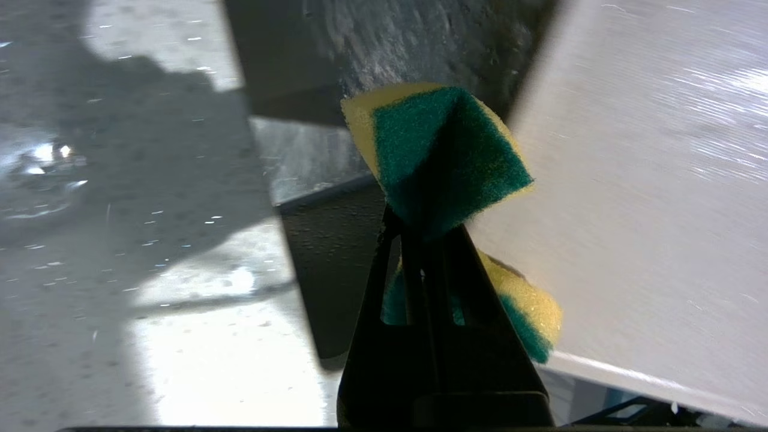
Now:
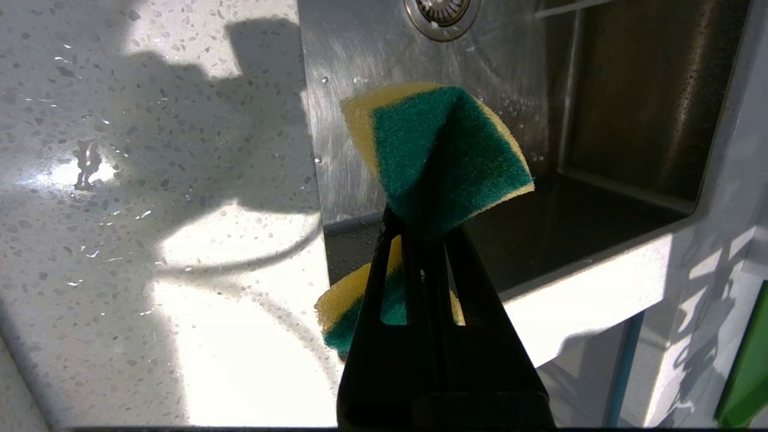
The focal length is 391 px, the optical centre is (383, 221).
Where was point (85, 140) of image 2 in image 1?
out of view
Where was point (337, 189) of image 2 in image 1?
[313, 154]
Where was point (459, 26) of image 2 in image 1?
out of view
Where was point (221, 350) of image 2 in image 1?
[159, 385]
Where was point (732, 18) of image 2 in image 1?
out of view
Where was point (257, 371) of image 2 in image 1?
[214, 402]
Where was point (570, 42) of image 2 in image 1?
out of view
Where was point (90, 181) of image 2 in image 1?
out of view
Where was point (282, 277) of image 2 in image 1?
[229, 287]
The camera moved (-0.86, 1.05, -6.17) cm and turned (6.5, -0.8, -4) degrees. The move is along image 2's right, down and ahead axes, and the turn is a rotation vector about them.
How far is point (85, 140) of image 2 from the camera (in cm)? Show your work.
Match in image 1: out of view, so can't triangulate
Depth ≈ 16.8 cm
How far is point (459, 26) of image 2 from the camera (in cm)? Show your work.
Match in image 1: out of view, so can't triangulate
Depth ≈ 48.3 cm
